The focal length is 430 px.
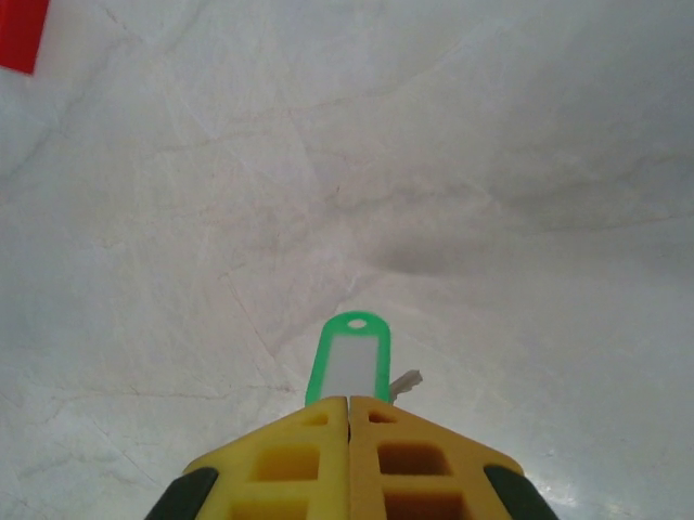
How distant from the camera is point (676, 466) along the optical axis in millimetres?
128

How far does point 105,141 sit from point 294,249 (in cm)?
12.5

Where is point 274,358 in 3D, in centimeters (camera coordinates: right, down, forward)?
(-2.9, 4.2, 18.7)

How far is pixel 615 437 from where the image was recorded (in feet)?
0.441

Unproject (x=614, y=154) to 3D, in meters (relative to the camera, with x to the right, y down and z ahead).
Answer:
(0.082, -0.032, 0.128)

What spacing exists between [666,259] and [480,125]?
0.069m

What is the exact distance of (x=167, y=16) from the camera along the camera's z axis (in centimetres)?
19.5

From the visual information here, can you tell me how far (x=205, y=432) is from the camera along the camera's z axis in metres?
0.208

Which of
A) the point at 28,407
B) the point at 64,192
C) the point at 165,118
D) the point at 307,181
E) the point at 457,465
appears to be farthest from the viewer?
the point at 28,407

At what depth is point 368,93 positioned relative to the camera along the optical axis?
0.520 feet

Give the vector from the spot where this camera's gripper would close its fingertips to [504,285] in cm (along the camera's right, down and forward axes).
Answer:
(5.4, -2.7, 5.2)

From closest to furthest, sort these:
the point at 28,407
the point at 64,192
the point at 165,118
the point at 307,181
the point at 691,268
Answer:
the point at 691,268
the point at 307,181
the point at 165,118
the point at 64,192
the point at 28,407

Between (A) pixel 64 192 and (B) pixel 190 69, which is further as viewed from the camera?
(A) pixel 64 192

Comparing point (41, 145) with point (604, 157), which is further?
point (41, 145)

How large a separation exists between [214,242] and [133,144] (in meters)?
0.069

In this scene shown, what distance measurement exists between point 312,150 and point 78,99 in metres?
0.147

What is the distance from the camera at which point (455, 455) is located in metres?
0.066

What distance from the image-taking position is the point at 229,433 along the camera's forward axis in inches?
7.95

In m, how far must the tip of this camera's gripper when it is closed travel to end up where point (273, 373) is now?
0.101

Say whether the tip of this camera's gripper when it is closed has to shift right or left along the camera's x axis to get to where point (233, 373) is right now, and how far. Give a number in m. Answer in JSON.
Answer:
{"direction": "left", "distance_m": 0.052}

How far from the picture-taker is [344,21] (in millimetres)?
160

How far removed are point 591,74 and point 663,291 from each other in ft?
0.227

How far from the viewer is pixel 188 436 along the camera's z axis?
0.701 feet

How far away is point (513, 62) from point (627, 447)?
128 millimetres

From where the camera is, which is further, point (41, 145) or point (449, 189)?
point (41, 145)

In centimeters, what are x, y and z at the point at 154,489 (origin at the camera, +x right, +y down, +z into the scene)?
(-10.1, 12.3, 22.8)

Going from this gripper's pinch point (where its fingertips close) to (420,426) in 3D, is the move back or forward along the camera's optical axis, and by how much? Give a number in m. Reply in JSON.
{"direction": "back", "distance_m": 0.018}
